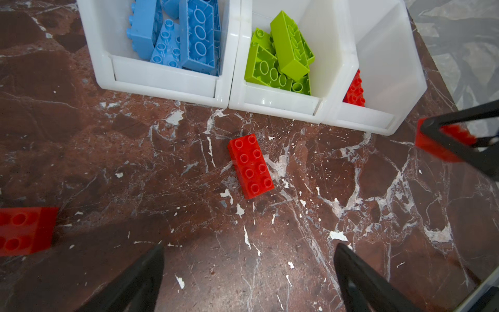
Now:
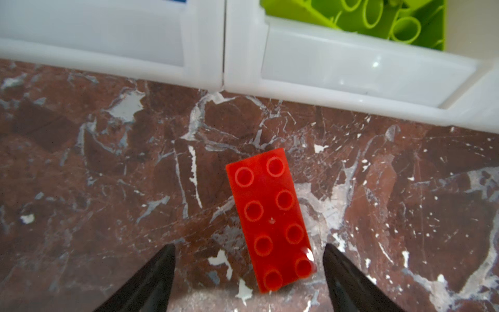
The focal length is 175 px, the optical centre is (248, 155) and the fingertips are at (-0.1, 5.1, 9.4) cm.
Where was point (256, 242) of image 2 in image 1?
[246, 172]
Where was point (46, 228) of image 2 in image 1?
[130, 180]
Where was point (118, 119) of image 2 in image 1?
[170, 123]
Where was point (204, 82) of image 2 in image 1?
[221, 104]
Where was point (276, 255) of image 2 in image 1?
[256, 177]
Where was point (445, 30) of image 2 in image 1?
[310, 87]
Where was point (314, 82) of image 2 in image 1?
[264, 105]
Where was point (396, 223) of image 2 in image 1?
[311, 173]
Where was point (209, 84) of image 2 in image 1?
[222, 105]
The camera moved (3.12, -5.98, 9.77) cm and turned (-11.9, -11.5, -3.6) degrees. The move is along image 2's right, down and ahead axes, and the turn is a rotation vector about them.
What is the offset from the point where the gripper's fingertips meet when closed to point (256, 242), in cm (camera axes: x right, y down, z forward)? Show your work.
Same point in image 1: (246, 172)
Lens distortion: small
With the camera's turn undone = (246, 172) rotated by (11.9, 11.5, 3.6) degrees = (282, 136)
Parallax in y = 136 − 242 = -106 px
Pixels from centre = 136 − 155 = -19 px
Depth = (focal length × move down − pixels from centre × move ahead) / parallax = (175 × (-5.98) − (-19) × 9.77) / (-106) = (-1046.5 − (-185.63)) / (-106) = -860.87 / (-106) = 8.1 cm
Right of the camera ≈ 0.4 cm
Down from the camera ≈ 3.8 cm
From the fingertips = (right, down, depth) − fingertips = (0.4, 3.8, 8.1) − (-0.1, 5.1, 9.4) = (0.5, -1.3, -1.3) cm
Would the fingertips close on that exact spot? maybe
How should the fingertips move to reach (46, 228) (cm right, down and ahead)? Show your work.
Same point in image 1: (130, 180)
Lens distortion: small
With the camera's turn undone = (130, 180) rotated by (11.9, 11.5, 3.6) degrees = (176, 137)
Parallax in x = 176 − 46 = 130 px
Pixels from centre = 176 − 248 = -72 px
Depth = (focal length × move right − pixels from centre × move ahead) / parallax = (175 × 3.12 − (-72) × 9.77) / 130 = (546 − (-703.44)) / 130 = 1249.44 / 130 = 9.6 cm
Right of the camera ≈ -11.1 cm
Down from the camera ≈ 3.8 cm
From the fingertips = (right, down, depth) − fingertips = (-11.1, 3.8, 9.6) − (-0.1, 5.1, 9.4) = (-11.0, -1.3, 0.2) cm
Would the fingertips close on that exact spot? no
